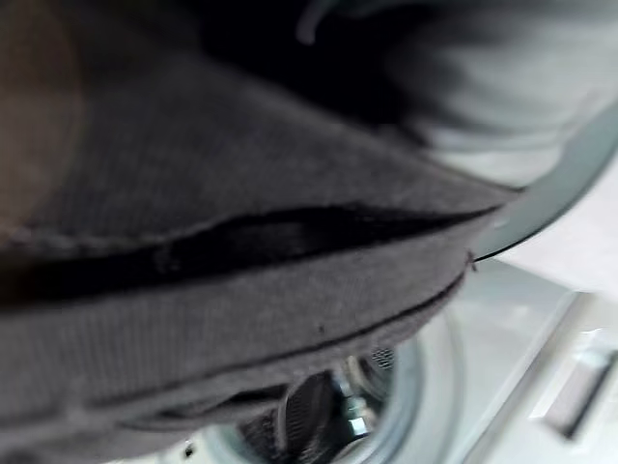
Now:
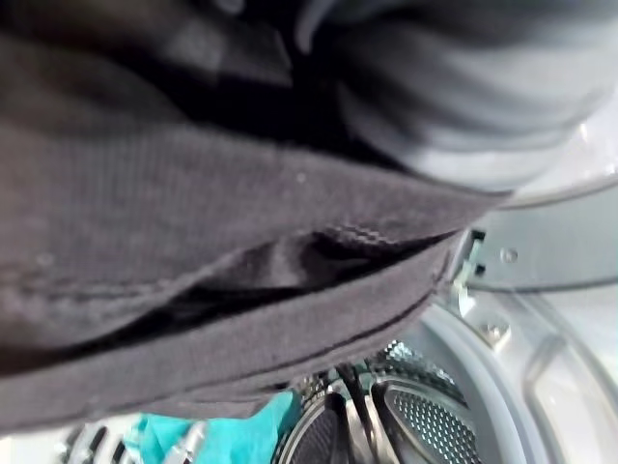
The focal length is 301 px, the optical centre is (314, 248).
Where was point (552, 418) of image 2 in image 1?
[430, 338]
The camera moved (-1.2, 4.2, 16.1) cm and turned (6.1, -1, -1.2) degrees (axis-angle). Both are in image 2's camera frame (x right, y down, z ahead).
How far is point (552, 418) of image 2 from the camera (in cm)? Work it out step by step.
Same point in image 1: (430, 338)
Lens distortion: small
Without the rotation = (430, 338) rotated by (-6.1, 1, 1.2) degrees = (438, 378)
Shift in x = 438 − 552 = -114 px
Pixels from centre = 438 − 314 = 124 px
Depth = (focal length × move right − pixels from centre × move ahead) / shift = (301 × (-1.2) − 124 × 16.1) / (-114) = (-361.2 − 1996.4) / (-114) = -2357.6 / (-114) = 20.7 cm
